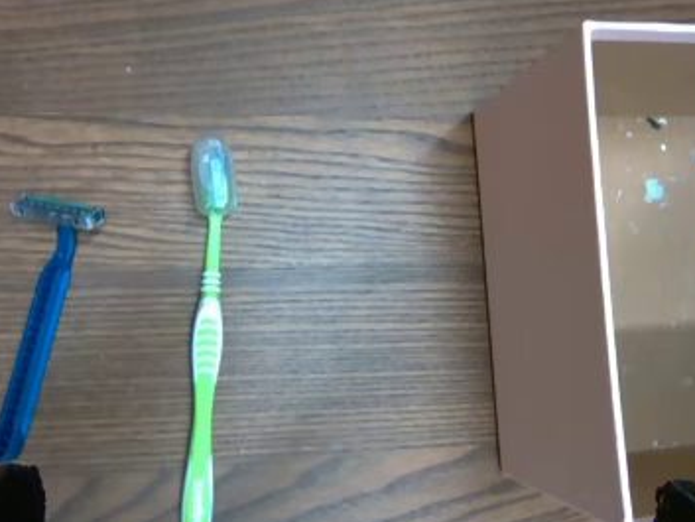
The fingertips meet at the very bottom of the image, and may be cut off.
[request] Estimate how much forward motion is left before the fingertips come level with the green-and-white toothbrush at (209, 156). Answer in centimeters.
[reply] 20 centimeters.
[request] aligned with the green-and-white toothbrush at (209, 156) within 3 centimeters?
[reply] No.
